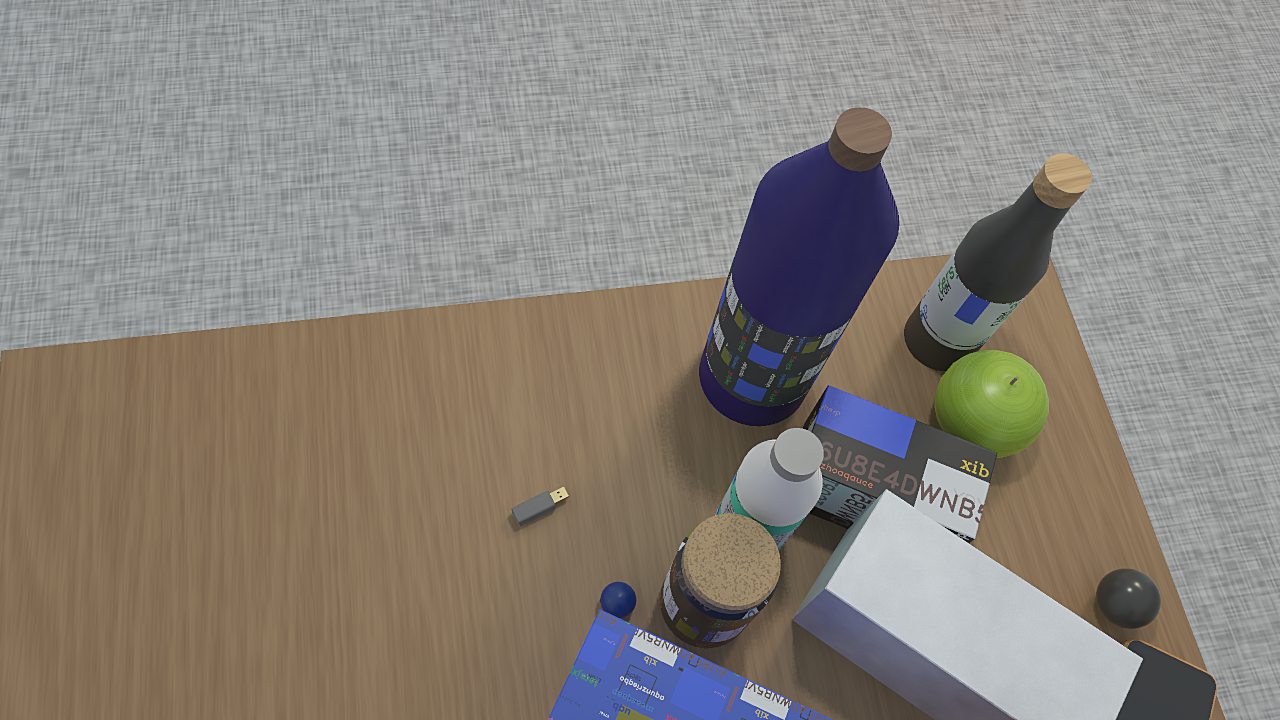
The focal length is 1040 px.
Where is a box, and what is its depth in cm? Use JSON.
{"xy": [959, 626], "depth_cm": 65.6}
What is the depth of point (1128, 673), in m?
0.65
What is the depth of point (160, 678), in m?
0.69
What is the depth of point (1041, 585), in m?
0.77
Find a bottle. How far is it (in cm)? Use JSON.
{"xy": [800, 271], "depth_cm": 60.2}
